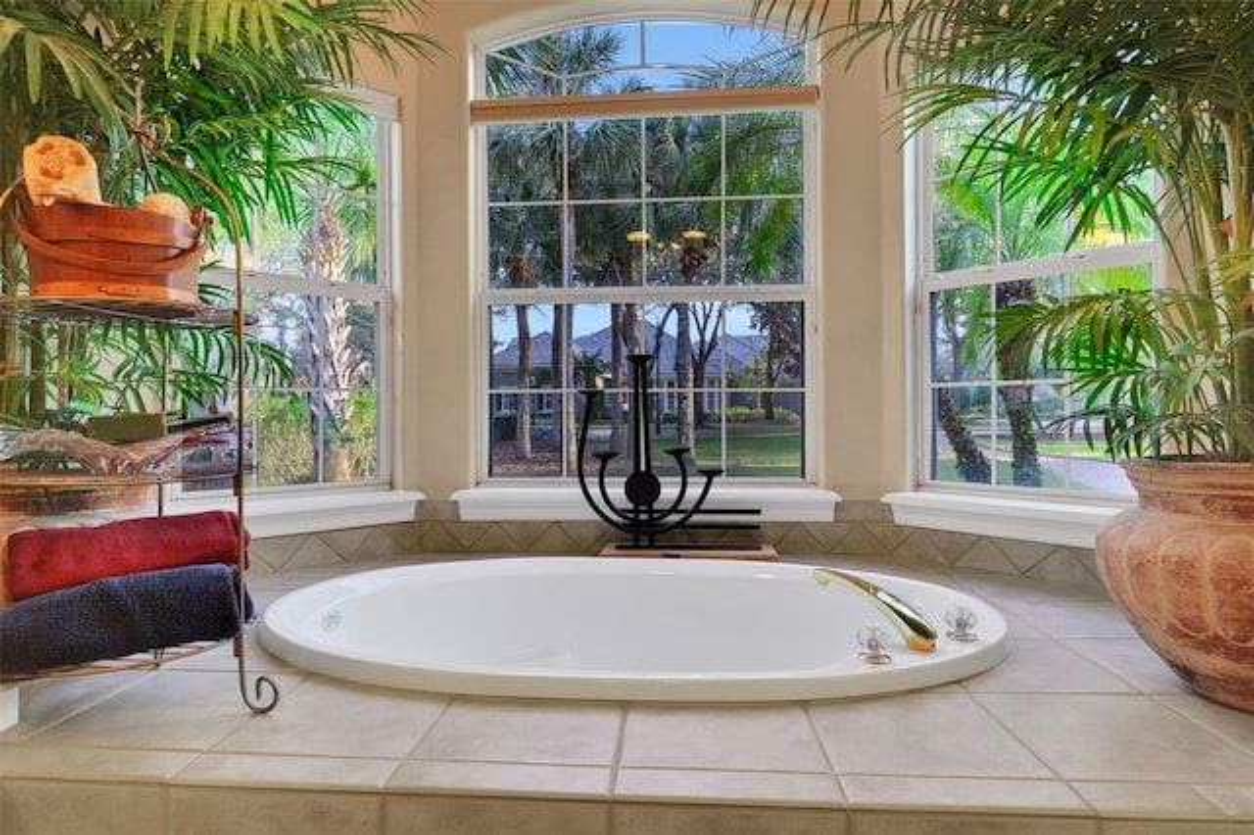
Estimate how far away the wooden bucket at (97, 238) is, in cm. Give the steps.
Endpoints: (17, 236), (201, 261)
Actual size ≈ 31.0 cm
Apparent size = √((201 - 17)² + (261 - 236)²) = 186 px
Focal length ≈ 700 px
Distance = focal length · actual size / apparent size = 700 · 31.0 / 186 = 116.7 cm
